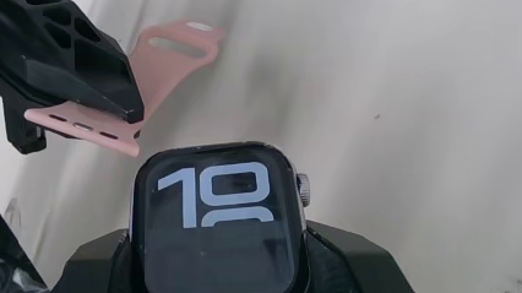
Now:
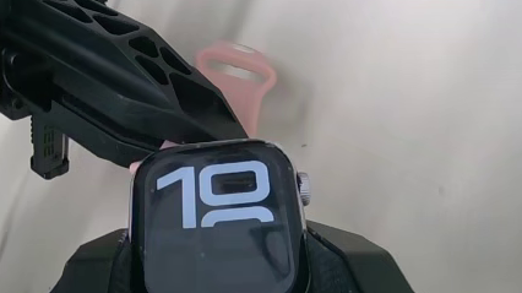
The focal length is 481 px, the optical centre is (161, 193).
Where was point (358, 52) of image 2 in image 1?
[343, 40]
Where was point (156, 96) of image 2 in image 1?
moved
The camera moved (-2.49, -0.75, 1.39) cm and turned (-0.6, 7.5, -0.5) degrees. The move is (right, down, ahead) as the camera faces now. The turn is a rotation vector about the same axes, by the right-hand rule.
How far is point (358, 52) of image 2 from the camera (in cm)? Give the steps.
Same point in image 1: (343, 40)
Lens distortion: small
Corrected for the turn = (343, 40) rotated by (0.6, -7.5, 0.5) degrees = (276, 42)
Parallax in x = 276 - 358 = -82 px
Pixels from centre = 276 - 161 = 115 px
Depth = (focal length × move right - pixels from centre × move ahead) / parallax = (481 × (-2.49) - 115 × 1.39) / (-82) = (-1197.69 - 159.85) / (-82) = -1357.54 / (-82) = 16.6 cm
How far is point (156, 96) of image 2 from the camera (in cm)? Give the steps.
Same point in image 1: it moved, so can't triangulate
Estimated depth ≈ 10.6 cm
